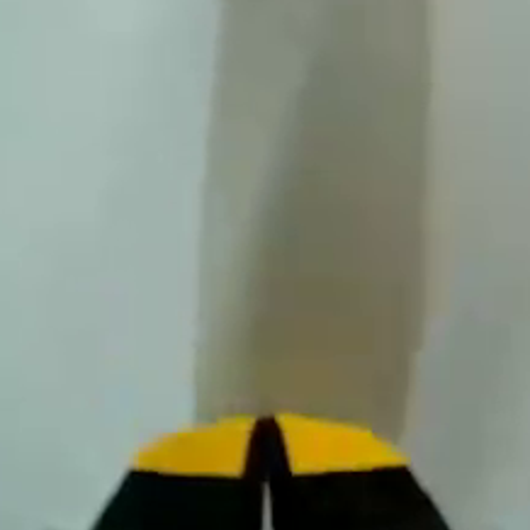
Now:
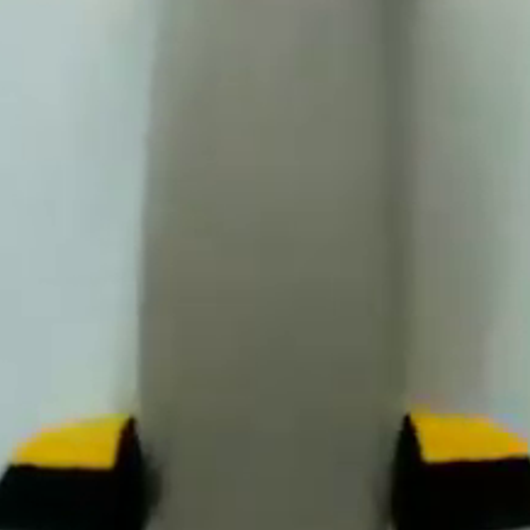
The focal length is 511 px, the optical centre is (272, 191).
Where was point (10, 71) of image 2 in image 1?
[106, 4]
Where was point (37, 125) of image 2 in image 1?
[126, 52]
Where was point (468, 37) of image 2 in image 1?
[515, 17]
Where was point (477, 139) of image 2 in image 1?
[510, 110]
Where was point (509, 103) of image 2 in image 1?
out of view
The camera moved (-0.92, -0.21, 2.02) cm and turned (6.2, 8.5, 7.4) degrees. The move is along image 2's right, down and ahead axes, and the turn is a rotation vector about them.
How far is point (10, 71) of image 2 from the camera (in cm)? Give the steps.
Match in image 1: (106, 4)
Lens distortion: too large to triangulate
Estimated depth ≈ 13.6 cm
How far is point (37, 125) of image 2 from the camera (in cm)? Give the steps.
Match in image 1: (126, 52)
Lens distortion: too large to triangulate
Estimated depth ≈ 13.3 cm
